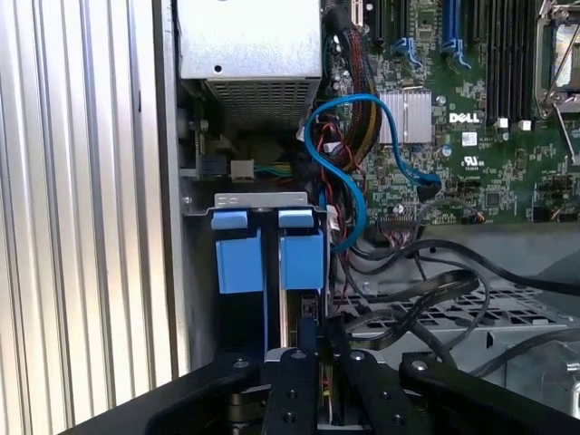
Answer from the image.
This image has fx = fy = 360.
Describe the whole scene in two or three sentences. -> The inside of an opened computer is seen from above, with a green circuit board at the upper right and a silver metal box at the top. Blue plastic pieces sit below the metal box, and blue and black cables run across the middle and right. A black gripper reaches in from the bottom edge, and a ridged, pale metallic surface fills the left side.
how far the case wall at (177, 236) from the point at (302, 258)
No need to be exact. -> 6 centimetres
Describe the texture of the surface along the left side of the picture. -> It has long parallel ridges running from top to bottom.
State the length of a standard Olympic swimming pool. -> 50 metres
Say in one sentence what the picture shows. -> The picture shows a black gripper reaching into an open computer case with its internal parts and cables exposed.
